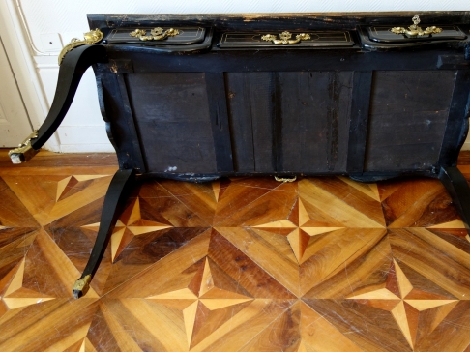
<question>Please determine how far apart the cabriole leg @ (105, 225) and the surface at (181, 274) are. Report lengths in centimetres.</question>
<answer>27 cm</answer>
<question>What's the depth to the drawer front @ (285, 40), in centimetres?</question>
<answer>193 cm</answer>
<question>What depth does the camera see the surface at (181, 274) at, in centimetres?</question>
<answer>193 cm</answer>
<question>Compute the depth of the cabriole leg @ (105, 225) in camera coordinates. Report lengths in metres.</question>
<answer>1.98 m</answer>
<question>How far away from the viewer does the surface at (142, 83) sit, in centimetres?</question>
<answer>199 cm</answer>
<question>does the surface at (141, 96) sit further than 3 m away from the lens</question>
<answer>No</answer>
